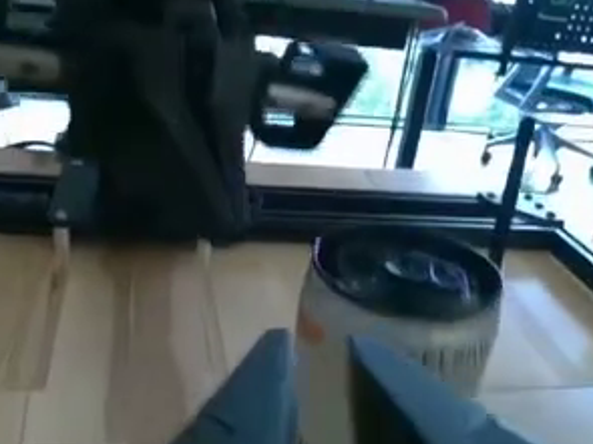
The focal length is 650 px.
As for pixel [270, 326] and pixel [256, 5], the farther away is pixel [256, 5].
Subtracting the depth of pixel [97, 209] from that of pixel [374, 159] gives two hundred sixty-seven centimetres.
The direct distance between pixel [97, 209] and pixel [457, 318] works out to thirty-eight centimetres.
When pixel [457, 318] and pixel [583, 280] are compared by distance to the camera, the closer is pixel [457, 318].
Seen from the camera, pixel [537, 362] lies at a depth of forty-three centimetres.
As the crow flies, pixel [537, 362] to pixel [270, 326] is eighteen centimetres.
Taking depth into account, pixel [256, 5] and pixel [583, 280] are fifty-six centimetres apart.
